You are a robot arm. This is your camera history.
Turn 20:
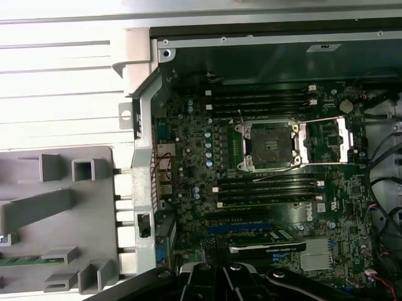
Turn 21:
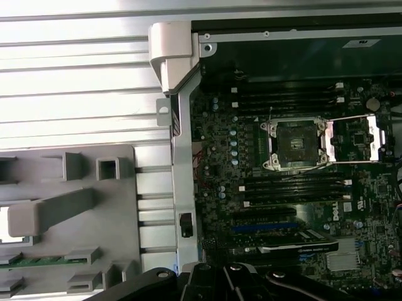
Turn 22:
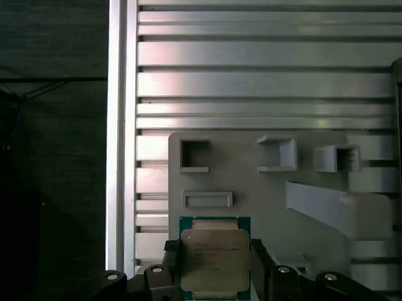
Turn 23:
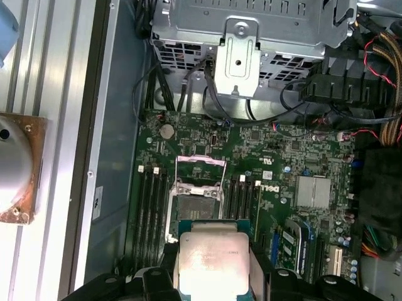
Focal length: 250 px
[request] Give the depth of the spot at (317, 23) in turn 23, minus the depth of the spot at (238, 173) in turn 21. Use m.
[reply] -0.083 meters
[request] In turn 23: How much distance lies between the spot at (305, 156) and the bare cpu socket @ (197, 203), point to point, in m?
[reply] 0.163 meters
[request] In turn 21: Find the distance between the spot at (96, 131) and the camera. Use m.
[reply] 0.371 meters
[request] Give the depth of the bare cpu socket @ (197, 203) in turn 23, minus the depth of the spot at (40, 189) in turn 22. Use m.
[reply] -0.786 meters
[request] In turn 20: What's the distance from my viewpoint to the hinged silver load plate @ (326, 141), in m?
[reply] 0.363 meters
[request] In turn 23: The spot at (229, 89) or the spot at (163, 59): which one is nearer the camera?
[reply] The spot at (229, 89)
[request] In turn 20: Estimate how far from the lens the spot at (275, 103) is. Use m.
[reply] 0.361 meters
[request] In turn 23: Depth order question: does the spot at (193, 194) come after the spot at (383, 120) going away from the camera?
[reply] Yes
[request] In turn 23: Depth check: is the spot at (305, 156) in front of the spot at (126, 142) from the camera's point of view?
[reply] No
